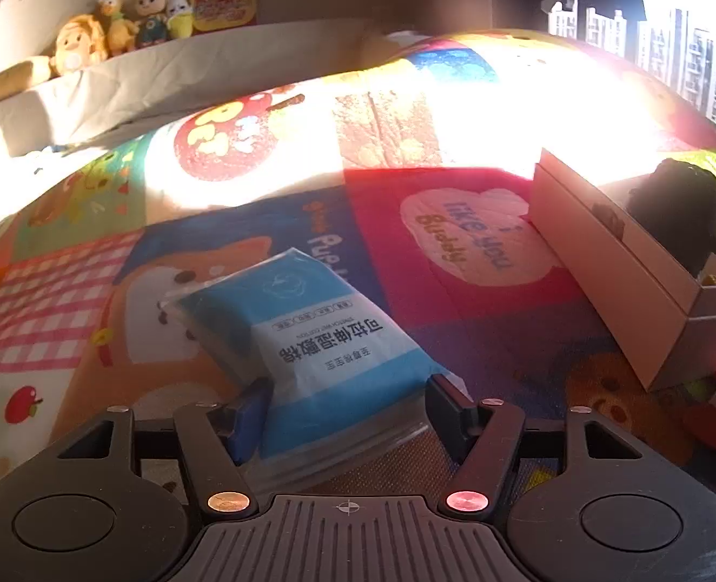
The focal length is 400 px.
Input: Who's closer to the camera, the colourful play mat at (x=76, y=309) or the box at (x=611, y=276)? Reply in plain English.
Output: Looking at the colourful play mat at (x=76, y=309) and the box at (x=611, y=276), the camera sits closer to the box.
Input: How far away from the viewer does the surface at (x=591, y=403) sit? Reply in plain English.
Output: The range from the camera to the surface at (x=591, y=403) is 17.2 centimetres.
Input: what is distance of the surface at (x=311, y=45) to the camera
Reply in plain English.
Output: The camera is separated from the surface at (x=311, y=45) by 117.0 centimetres.
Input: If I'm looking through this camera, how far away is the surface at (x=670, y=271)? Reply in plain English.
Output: The distance between the lens and the surface at (x=670, y=271) is 15.3 centimetres.
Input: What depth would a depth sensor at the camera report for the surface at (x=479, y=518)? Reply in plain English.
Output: The range from the camera to the surface at (x=479, y=518) is 5.9 centimetres.
